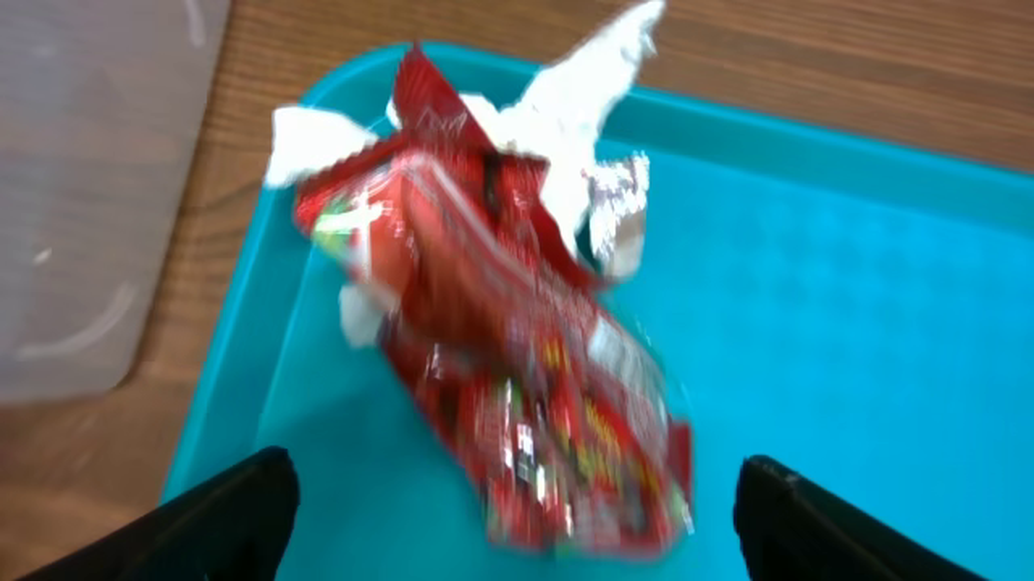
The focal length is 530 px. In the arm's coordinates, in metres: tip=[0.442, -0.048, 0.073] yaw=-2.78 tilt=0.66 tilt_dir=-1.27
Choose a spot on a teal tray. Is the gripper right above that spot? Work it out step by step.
Teal tray: at (828, 296)
Going straight down, the gripper lands at: (502, 442)
Gap right in the image ~ 0.113 m
Gap up in the image ~ 0.050 m
Image right, in the arm's axes = (cos(yaw), sin(yaw)) = (cos(-2.78), sin(-2.78)) = (-0.935, -0.354)
Image up, in the arm's axes = (-sin(yaw), cos(yaw)) = (0.354, -0.935)
Move = gap right * image right + gap up * image up = 0.113 * (-0.935, -0.354) + 0.050 * (0.354, -0.935) = (-0.088, -0.087) m
Target = tip + move = (0.442, -0.048) + (-0.088, -0.087) = (0.354, -0.135) m
Distance to move = sqrt((-0.088)**2 + (-0.087)**2) = 0.124 m
Lined up (within 0.02 m)? 0.124 >= 0.02, so no
